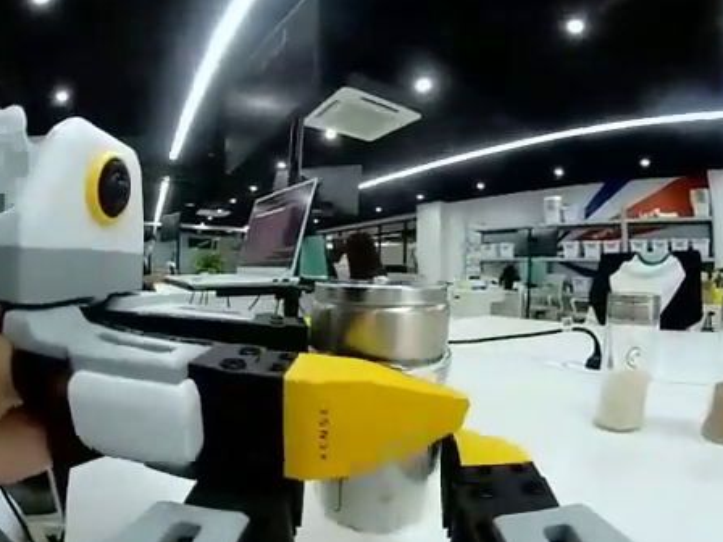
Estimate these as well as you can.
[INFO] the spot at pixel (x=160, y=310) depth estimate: 11.4 centimeters
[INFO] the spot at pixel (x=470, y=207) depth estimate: 547.3 centimeters
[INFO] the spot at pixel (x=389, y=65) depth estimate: 269.3 centimeters
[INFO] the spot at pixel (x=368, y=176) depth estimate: 545.7 centimeters
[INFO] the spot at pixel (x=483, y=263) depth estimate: 525.8 centimeters
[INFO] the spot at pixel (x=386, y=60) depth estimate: 261.1 centimeters
